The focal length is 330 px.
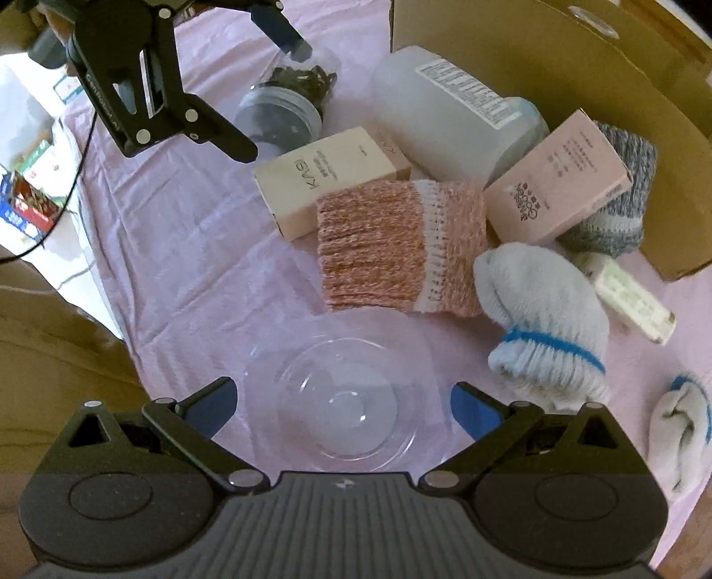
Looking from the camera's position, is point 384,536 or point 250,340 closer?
point 384,536

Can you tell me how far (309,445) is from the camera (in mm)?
133

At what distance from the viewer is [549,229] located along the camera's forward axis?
0.417ft

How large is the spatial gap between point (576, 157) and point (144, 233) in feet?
0.727

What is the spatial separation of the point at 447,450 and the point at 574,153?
141 millimetres

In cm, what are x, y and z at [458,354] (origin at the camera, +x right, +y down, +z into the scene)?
(4.6, 2.2, 14.2)

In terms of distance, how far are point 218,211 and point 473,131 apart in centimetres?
13.1

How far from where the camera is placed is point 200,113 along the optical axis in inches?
5.93

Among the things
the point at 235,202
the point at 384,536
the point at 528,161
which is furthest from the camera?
the point at 235,202

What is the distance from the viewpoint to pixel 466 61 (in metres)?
0.158

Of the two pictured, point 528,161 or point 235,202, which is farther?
point 235,202

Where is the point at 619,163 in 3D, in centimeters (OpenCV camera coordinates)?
(11.0, -6.0, 9.4)

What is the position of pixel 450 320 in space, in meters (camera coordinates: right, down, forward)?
(0.043, 0.006, 0.146)

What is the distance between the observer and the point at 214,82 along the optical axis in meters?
0.190

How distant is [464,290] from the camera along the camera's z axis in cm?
13.2

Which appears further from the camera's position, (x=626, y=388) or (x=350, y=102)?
(x=350, y=102)

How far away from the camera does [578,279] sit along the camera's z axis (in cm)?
10.6

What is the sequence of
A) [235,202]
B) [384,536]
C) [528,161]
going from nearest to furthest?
[384,536], [528,161], [235,202]

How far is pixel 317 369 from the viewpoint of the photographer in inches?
5.53

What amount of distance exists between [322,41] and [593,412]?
29.2 cm

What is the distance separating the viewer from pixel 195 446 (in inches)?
2.52

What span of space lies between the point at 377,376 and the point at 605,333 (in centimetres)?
9.8

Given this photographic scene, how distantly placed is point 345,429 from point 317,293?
6.1 centimetres
